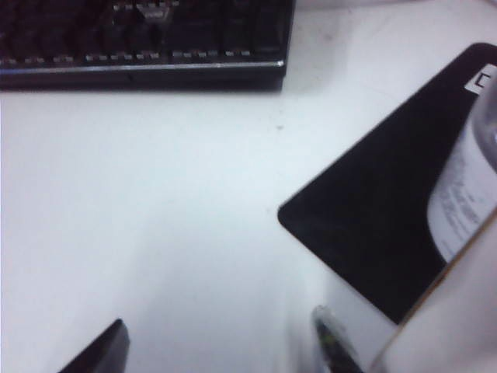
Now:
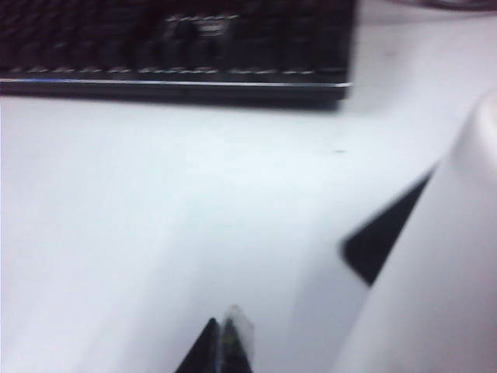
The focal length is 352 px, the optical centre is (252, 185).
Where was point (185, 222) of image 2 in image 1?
[132, 201]
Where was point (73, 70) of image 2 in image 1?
[16, 60]
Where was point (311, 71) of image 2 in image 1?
[250, 52]
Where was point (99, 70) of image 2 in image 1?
[43, 59]
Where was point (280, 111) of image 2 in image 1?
[226, 93]
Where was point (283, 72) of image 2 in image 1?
[223, 54]
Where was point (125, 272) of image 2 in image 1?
[72, 251]
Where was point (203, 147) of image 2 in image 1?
[150, 130]
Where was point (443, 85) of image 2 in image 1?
[376, 64]
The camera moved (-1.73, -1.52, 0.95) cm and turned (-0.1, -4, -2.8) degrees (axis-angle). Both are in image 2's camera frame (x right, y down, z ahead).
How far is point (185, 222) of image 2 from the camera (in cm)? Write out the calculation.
Same point in image 1: (132, 201)
Lens distortion: small
With the camera's turn undone = (132, 201) rotated by (0.1, 4, 2.8) degrees = (158, 195)
Disparity in x = 158 − 185 = -27 px
Pixels from centre = 158 − 252 = -94 px
Depth = (focal length × move right − pixels from centre × move ahead) / disparity = (352 × (-1.73) − (-94) × 0.95) / (-27) = (-608.96 − (-89.3)) / (-27) = -519.66 / (-27) = 19.2 cm
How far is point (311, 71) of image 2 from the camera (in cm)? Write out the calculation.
Same point in image 1: (250, 52)
Lens distortion: small
With the camera's turn undone = (250, 52) rotated by (0.1, 4, 2.8) degrees = (281, 52)
Disparity in x = 281 − 311 = -30 px
Pixels from centre = 281 − 252 = 29 px
Depth = (focal length × move right − pixels from centre × move ahead) / disparity = (352 × (-1.73) − 29 × 0.95) / (-30) = (-608.96 − 27.55) / (-30) = -636.51 / (-30) = 21.2 cm
